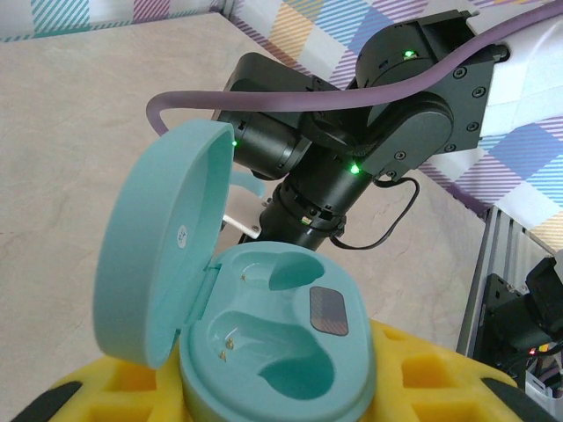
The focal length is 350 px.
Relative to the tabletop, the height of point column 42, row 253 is 0 mm.
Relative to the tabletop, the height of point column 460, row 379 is 280 mm.
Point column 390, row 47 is 266 mm above the tabletop.
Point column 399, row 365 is 274 mm above the tabletop.
